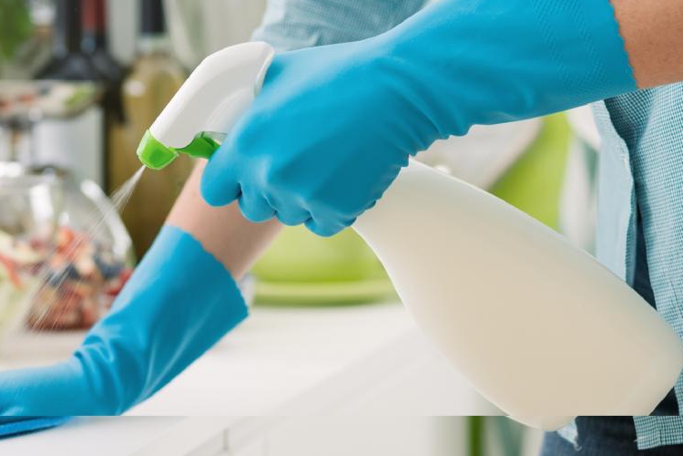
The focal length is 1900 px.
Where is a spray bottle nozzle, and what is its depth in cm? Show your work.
Position in the image: (206, 105)
Endpoints: (147, 166), (266, 44)
Apparent size = sqrt((266 - 147)^2 + (166 - 44)^2) = 170 px
True size ≈ 9.2 cm
Distance = focal length * true size / apparent size = 1900 * 9.2 / 170 = 102.8 cm
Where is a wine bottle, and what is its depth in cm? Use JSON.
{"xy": [141, 117], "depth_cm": 180.3}
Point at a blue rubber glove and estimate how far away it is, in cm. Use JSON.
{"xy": [105, 355], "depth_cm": 124.0}
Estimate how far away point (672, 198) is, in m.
1.151
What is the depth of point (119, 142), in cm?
181.9
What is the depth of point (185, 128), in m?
1.017
